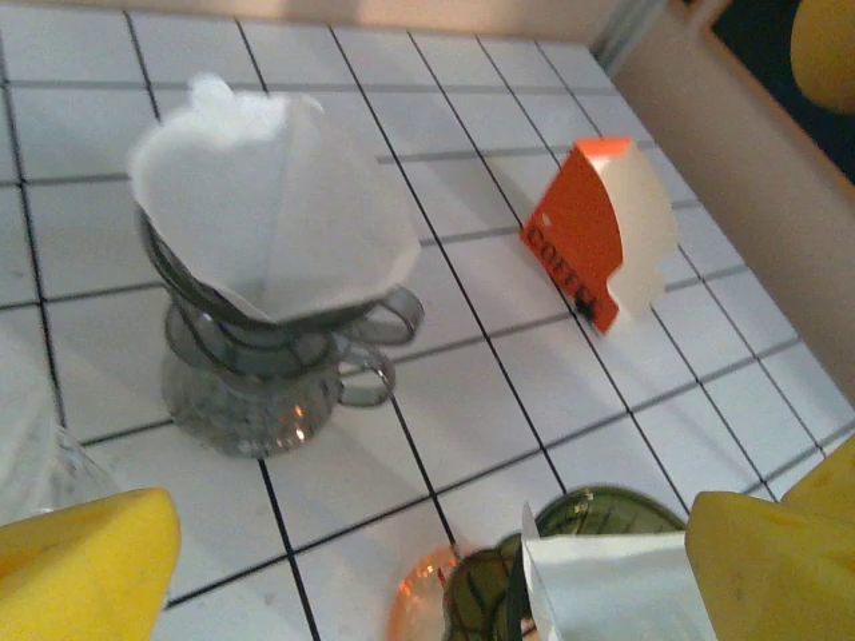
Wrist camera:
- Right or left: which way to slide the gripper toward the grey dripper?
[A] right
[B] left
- [B]
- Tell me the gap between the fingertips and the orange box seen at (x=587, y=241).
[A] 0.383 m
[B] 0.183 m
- [A]
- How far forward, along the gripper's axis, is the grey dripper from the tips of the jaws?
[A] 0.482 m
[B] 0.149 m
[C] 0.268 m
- [B]
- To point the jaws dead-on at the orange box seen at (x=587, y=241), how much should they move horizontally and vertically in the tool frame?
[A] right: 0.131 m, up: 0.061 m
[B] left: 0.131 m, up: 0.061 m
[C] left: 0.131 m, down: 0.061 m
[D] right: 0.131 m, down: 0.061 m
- [D]
